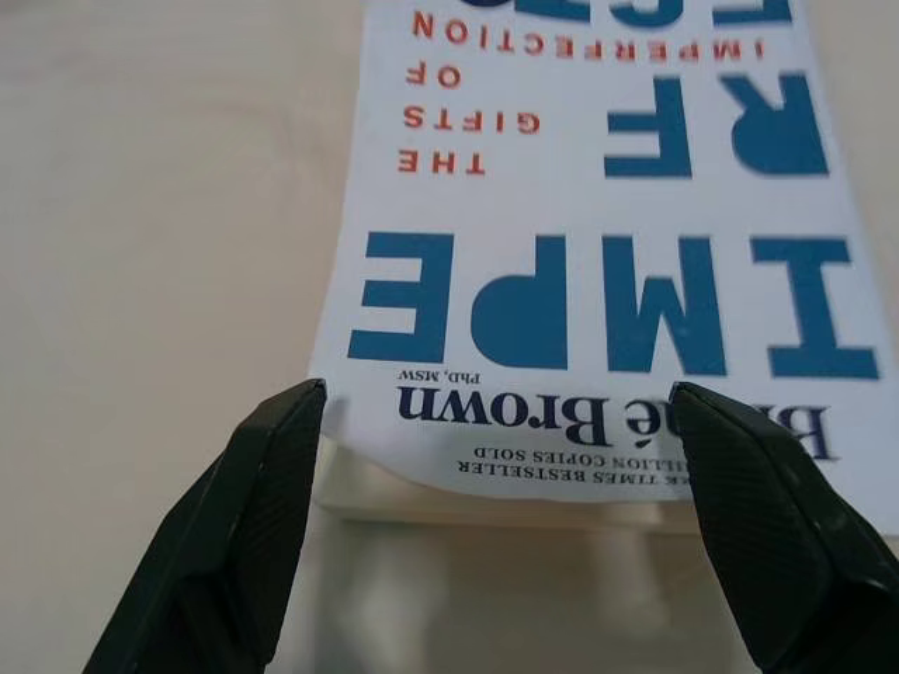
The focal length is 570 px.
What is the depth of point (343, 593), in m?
0.142
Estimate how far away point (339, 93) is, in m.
0.213
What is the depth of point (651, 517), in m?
0.120
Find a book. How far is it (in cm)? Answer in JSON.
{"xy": [589, 266], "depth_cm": 14.5}
